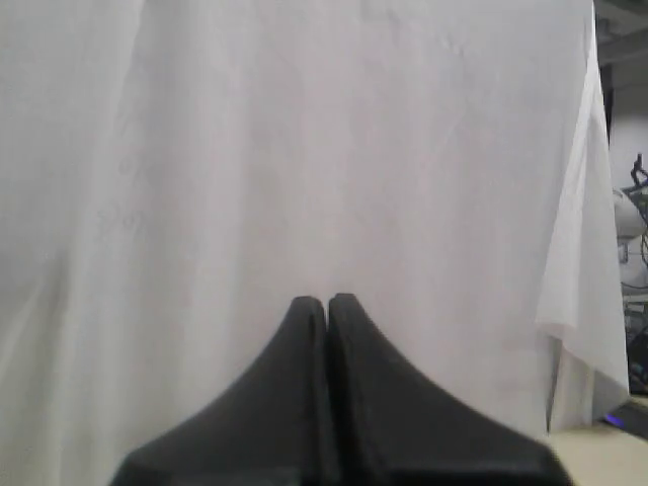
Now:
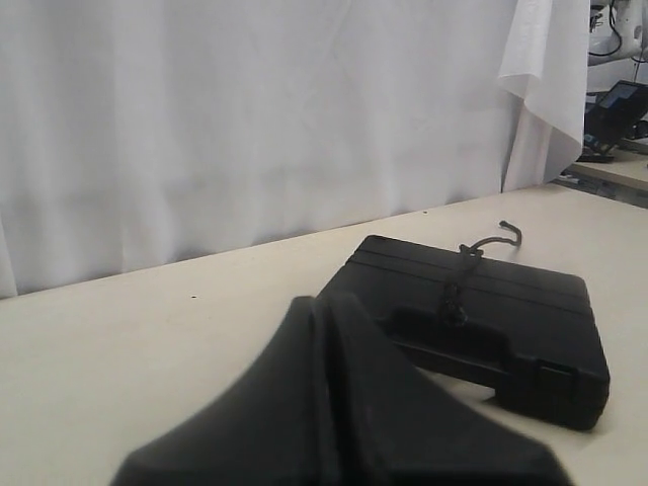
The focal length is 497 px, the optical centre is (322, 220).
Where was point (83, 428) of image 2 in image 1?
out of view
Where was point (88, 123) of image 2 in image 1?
[156, 364]
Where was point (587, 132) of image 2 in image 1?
[635, 361]
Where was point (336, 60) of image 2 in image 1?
[380, 305]
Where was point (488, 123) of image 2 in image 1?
[528, 361]
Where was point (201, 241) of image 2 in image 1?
out of view
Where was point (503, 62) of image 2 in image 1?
[538, 306]
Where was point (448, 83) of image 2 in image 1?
[485, 324]
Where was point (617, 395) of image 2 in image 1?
out of view
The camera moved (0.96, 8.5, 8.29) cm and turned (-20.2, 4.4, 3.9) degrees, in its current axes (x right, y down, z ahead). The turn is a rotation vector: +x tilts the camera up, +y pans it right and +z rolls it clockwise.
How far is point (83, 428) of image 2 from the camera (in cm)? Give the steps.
In image 1: out of view, so can't triangulate
Depth by eye ≈ 41.0 cm
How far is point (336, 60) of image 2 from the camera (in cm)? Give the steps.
In image 1: (380, 305)
Lens distortion: small
Corrected for the turn = (380, 305) rotated by (20.2, -4.4, -3.9) degrees = (341, 125)
Shift in y = 125 - 60 = 65 px
Pixels from centre = 125 - 220 = -95 px
Depth = (focal length · move down - pixels from centre · move ahead) / shift = (497 · 8.5 - (-95) · 8.29) / 65 = (4224.5 - (-787.55)) / 65 = 5012.05 / 65 = 77.1 cm
